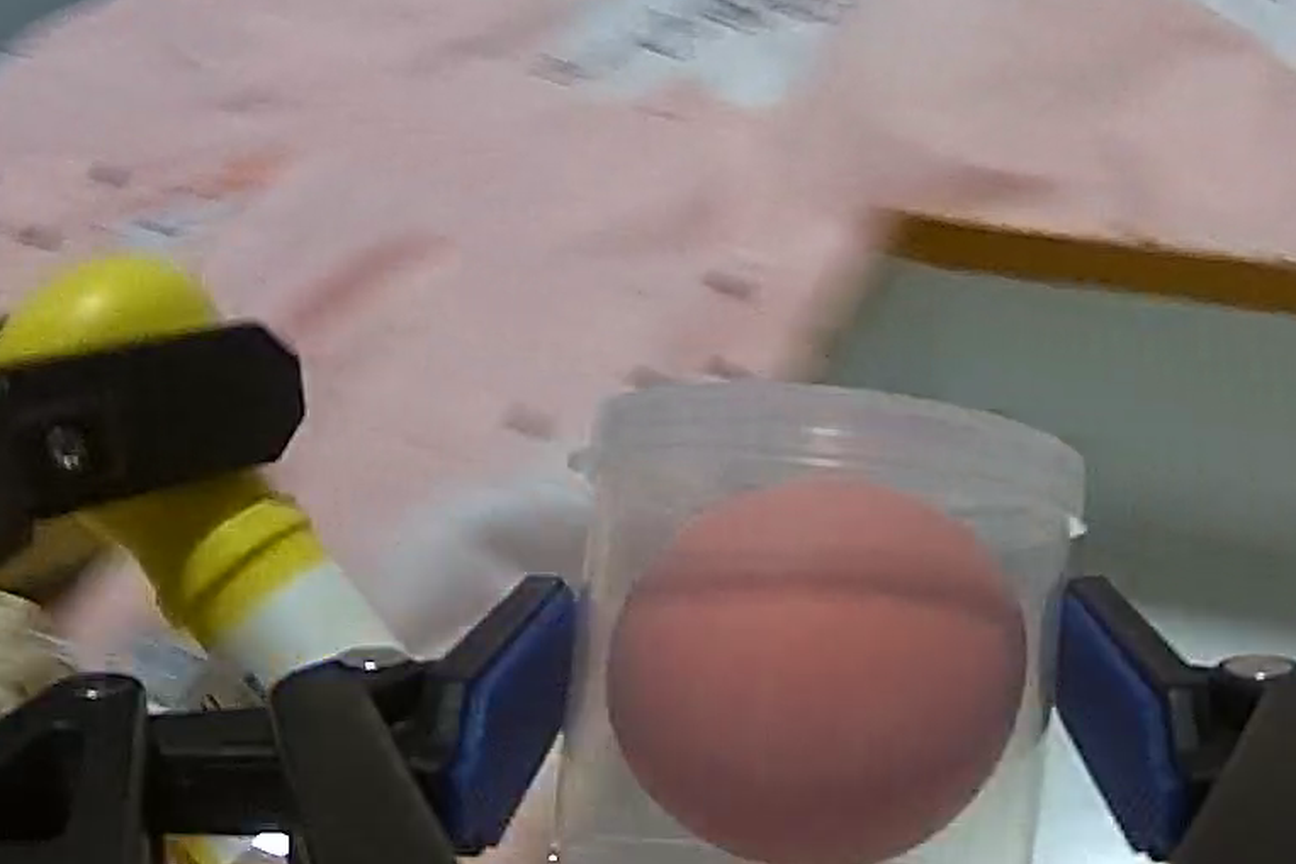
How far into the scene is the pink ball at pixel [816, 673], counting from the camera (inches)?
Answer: Around 4.6 in
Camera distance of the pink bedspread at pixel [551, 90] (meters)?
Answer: Around 0.653 m
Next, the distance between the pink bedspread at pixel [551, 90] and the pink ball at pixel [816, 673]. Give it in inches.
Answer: Around 22.6 in
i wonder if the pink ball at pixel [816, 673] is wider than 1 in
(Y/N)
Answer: Y
